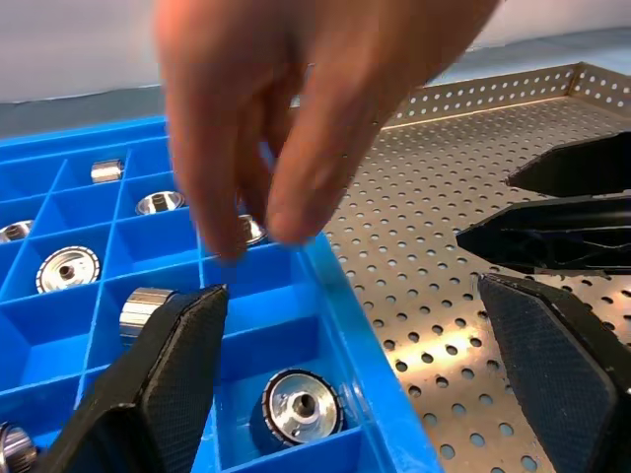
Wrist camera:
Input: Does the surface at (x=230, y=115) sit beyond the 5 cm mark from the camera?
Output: yes
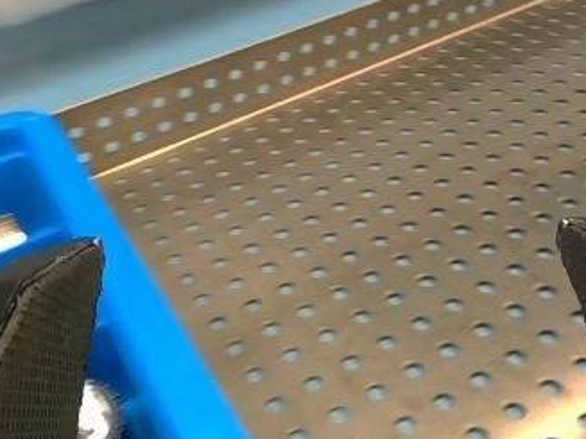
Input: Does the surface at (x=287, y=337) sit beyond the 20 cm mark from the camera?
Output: yes
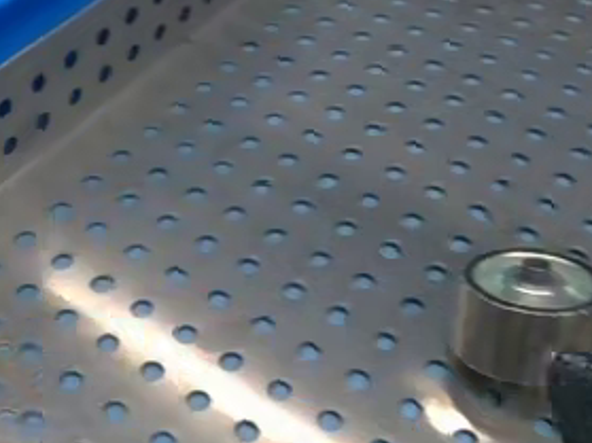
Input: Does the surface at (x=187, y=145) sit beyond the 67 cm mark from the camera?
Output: no
